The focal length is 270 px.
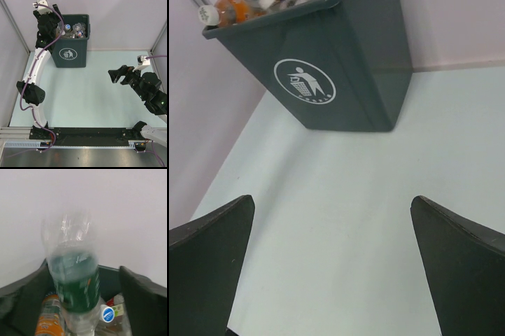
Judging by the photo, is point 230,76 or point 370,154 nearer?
point 370,154

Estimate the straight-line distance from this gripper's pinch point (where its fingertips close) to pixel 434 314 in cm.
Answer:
37.1

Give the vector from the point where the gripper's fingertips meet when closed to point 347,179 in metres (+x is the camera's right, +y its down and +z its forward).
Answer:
(0.027, 0.008, 0.471)

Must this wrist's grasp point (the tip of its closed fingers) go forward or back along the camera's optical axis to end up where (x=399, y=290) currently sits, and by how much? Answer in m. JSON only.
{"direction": "forward", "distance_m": 0.307}

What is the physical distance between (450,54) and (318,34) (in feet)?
1.258

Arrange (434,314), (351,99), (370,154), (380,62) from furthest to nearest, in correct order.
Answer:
(370,154) → (351,99) → (380,62) → (434,314)

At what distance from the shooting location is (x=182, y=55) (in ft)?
2.516

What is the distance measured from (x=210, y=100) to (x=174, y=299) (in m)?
0.886

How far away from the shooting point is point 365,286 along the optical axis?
48.4cm

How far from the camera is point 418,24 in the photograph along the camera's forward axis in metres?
0.620

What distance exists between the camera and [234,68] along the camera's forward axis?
0.905 metres

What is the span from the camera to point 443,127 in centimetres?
57.9

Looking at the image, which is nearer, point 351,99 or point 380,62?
point 380,62

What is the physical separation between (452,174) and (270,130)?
1.798 ft

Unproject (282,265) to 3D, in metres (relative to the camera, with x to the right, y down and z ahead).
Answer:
(-0.118, 0.209, 0.581)

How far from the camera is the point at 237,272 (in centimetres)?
12.7

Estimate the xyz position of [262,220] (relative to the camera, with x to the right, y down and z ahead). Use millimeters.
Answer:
(-182, 130, 670)

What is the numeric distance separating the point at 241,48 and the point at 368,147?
0.335 meters

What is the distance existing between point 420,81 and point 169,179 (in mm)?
738

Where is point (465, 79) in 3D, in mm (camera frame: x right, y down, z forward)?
(290, -200, 618)

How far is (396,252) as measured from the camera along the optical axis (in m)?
0.491

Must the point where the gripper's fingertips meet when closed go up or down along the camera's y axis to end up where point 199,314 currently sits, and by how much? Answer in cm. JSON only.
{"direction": "down", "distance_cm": 3.1}

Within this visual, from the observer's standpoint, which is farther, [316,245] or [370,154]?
[370,154]

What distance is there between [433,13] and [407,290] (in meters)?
0.560

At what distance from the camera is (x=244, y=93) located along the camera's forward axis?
37.37 inches

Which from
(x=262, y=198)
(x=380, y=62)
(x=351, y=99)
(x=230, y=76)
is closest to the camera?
(x=380, y=62)

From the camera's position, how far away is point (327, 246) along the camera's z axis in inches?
21.93
